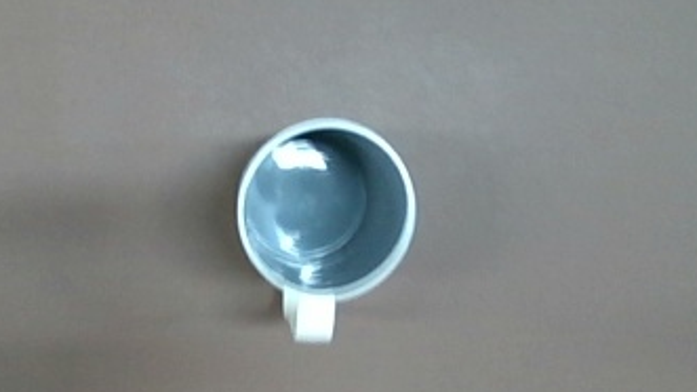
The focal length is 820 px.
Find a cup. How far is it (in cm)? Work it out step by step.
Pixel: (323, 194)
Opposite edges: (264, 277), (386, 143)
Span in pixels = √((386 - 264)² + (277 - 143)²) = 181 px
True span ≈ 9.4 cm
Distance = focal length × true span / span in pixels = 820 × 9.4 / 181 = 42.6 cm
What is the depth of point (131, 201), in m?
0.46
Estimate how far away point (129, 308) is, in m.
0.47
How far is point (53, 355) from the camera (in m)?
0.48
